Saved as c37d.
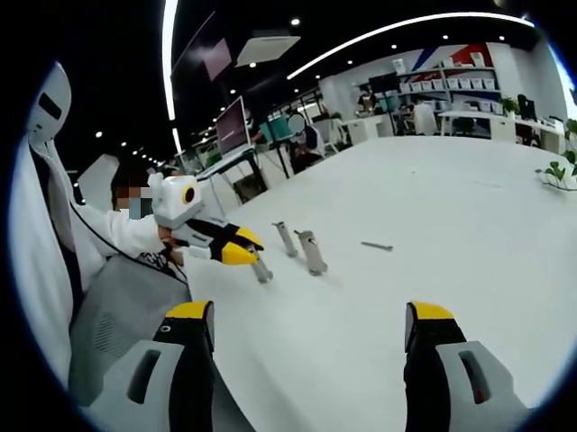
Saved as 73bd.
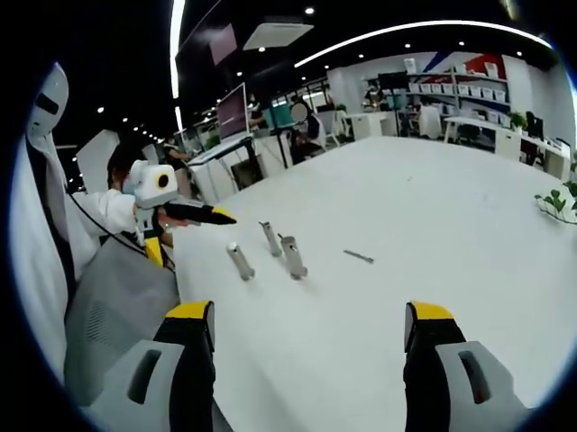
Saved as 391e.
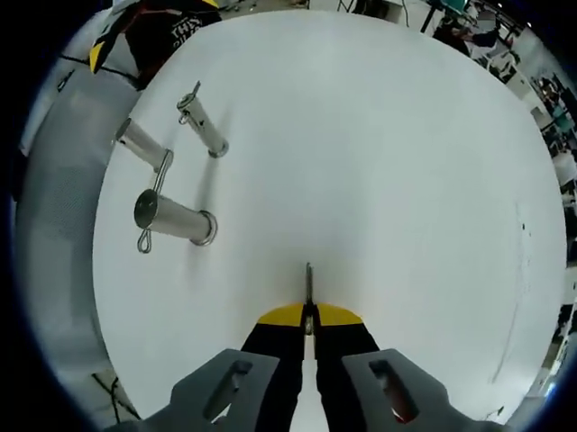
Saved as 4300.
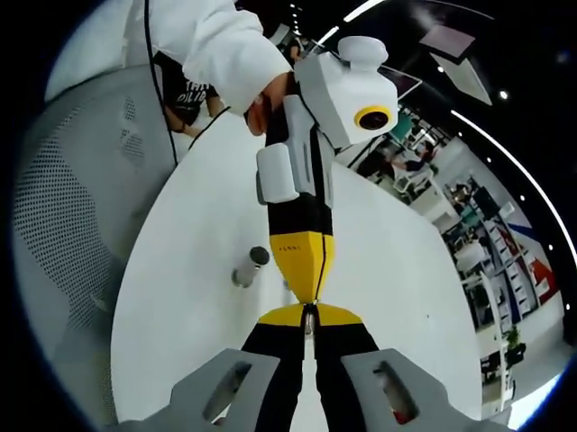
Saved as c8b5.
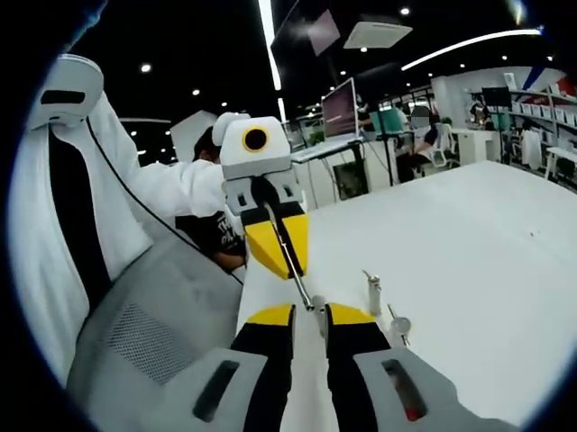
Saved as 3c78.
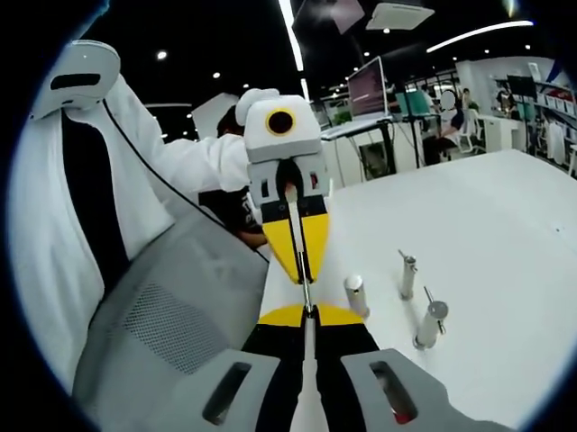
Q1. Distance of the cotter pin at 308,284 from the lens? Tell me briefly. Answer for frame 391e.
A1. About 0.123 m from the camera.

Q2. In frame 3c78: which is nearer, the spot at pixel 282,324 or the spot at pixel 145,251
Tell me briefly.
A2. Going with the spot at pixel 282,324.

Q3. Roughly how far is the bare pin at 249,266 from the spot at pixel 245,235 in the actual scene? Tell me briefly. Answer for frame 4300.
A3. Looks like 0.087 m.

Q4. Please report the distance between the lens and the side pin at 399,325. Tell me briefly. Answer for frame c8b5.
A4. 0.129 m, roughly.

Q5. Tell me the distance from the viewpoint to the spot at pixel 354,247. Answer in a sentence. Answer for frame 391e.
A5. Its depth is about 0.127 m.

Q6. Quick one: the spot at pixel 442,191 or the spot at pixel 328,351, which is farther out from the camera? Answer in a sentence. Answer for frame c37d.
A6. I think the spot at pixel 442,191.

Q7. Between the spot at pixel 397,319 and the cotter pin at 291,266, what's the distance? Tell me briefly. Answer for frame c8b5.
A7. Approximately 0.109 m.

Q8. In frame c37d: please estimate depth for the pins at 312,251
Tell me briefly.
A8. Maybe 0.245 m.

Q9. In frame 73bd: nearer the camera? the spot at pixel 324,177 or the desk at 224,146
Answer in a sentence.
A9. The spot at pixel 324,177 is in front.

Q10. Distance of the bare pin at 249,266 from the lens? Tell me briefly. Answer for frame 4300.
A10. About 0.170 m from the camera.

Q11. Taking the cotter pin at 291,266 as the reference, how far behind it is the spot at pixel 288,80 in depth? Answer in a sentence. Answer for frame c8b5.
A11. It's 3.428 m farther away.

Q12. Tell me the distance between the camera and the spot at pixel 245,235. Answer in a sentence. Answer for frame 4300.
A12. I'd say 0.249 m.

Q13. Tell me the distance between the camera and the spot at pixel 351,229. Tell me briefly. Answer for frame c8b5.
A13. Close to 0.430 m.

